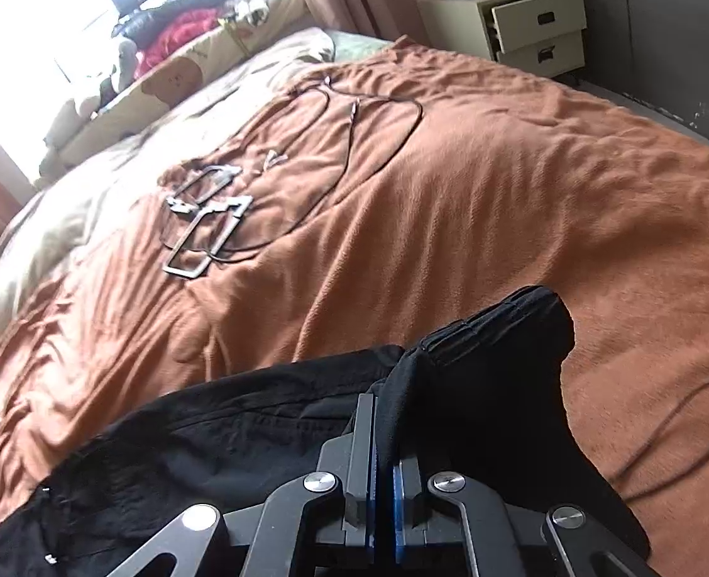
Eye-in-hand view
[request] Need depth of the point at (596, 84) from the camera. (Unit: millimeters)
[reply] 1097 mm
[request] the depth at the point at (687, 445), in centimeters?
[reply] 14.2 cm
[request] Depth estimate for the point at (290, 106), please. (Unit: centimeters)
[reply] 61.5 cm
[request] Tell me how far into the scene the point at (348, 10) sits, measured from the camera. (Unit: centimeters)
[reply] 108.3 cm
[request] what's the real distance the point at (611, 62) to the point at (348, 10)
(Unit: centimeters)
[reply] 89.0 cm
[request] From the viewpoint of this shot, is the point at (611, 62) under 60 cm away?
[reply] nope
